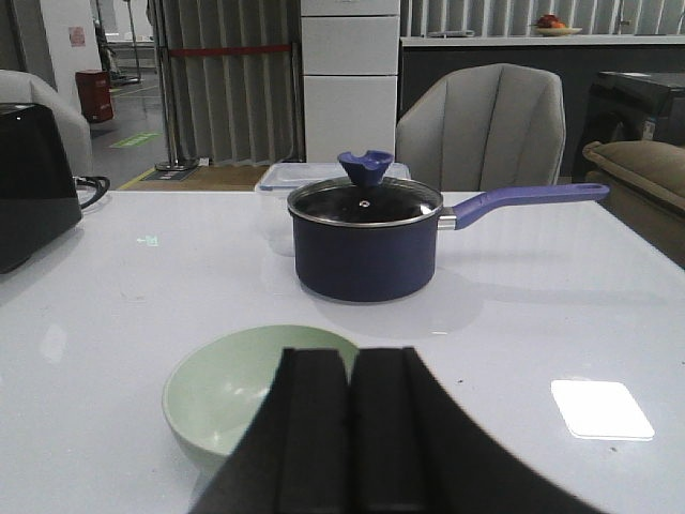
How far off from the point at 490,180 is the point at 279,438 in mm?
1575

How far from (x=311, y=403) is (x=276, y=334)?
319 mm

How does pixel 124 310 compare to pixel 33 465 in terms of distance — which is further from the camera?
pixel 124 310

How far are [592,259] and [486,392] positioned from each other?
317 mm

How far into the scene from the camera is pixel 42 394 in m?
0.419

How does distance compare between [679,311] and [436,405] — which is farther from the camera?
[679,311]

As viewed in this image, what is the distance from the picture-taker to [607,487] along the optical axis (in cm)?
32.8

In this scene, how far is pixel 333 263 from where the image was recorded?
53.7 centimetres

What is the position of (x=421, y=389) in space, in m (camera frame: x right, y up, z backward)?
(0.015, -0.027, -0.097)

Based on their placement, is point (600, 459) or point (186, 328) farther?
point (186, 328)

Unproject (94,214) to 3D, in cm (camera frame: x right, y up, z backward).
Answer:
(-37.9, 4.6, -82.3)

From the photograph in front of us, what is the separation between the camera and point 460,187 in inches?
63.77

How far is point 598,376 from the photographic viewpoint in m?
0.433

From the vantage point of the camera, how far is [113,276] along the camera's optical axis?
61.6cm

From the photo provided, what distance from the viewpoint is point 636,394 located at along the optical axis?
410 mm

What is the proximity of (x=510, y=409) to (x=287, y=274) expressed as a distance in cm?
30.5

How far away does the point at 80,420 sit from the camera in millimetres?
391

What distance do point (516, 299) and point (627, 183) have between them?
3.551 ft

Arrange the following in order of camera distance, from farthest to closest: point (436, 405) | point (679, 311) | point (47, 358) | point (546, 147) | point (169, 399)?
point (546, 147) → point (679, 311) → point (47, 358) → point (169, 399) → point (436, 405)

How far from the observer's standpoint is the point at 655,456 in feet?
1.150

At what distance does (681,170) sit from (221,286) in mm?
1183

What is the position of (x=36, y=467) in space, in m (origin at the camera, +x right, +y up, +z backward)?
(-0.199, -0.147, -0.349)

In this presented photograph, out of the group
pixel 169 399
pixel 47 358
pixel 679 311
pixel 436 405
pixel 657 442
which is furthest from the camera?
pixel 679 311
